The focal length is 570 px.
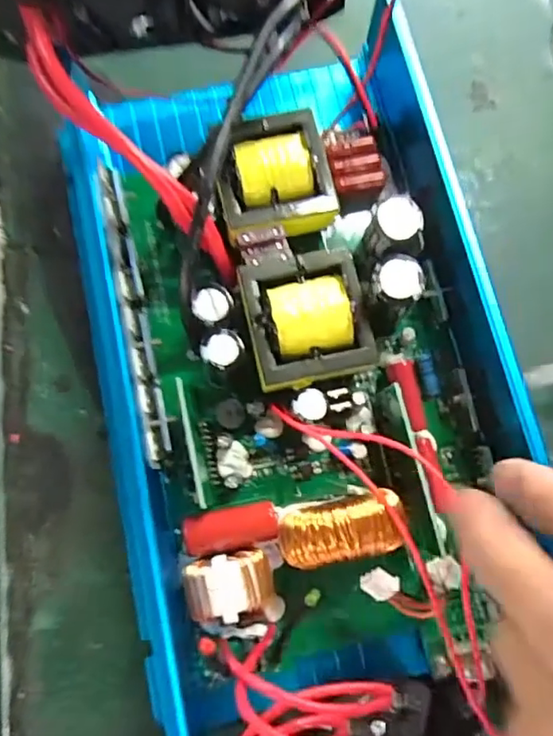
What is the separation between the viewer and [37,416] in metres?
0.238

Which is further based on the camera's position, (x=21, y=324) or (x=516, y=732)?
(x=21, y=324)

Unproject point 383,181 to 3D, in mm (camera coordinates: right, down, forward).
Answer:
(43, -79, 237)

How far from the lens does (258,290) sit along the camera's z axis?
207 millimetres

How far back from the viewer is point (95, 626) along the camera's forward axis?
224 millimetres

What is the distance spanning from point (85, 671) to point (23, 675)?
0.085 feet

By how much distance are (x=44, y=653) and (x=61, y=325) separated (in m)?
0.134

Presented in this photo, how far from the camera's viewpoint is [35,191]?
0.255 metres

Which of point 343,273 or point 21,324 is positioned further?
point 21,324

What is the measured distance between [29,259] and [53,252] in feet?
0.037

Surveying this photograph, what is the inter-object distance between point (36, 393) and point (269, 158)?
13.8 centimetres

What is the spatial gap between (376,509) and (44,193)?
7.95 inches

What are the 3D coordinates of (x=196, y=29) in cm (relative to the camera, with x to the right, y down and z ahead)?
(-3.2, -13.0, 21.1)

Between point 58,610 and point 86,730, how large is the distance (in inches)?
1.74

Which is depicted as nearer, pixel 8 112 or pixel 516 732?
pixel 516 732

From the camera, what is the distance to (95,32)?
0.205m

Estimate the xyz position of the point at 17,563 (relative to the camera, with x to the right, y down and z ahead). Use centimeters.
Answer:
(-10.8, 7.9, 23.0)

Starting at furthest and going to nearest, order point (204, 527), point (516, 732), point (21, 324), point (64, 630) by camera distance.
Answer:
1. point (21, 324)
2. point (64, 630)
3. point (204, 527)
4. point (516, 732)

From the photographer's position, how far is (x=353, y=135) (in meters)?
0.239

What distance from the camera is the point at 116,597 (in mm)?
227

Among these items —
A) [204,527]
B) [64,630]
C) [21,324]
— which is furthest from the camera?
[21,324]

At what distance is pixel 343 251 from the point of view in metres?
0.210

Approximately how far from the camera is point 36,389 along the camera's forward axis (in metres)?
0.240
